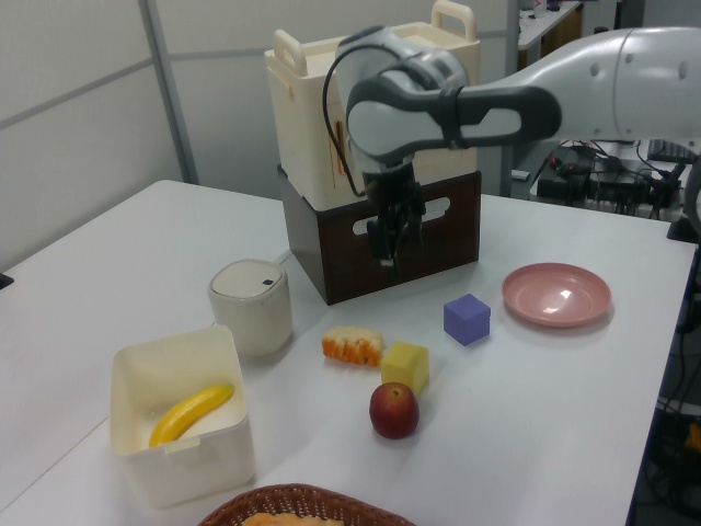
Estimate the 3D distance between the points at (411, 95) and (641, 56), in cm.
23.7
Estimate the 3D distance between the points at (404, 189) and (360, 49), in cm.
20.5
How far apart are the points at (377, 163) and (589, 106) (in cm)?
32.4
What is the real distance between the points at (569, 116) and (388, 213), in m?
0.339
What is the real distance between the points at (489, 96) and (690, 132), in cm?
19.7
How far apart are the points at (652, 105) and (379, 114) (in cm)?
28.5
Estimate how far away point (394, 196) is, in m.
0.954
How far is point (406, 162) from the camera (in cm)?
96.3
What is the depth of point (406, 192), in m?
0.957
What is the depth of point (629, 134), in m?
0.679
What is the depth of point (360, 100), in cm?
77.3
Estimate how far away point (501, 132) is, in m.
0.709
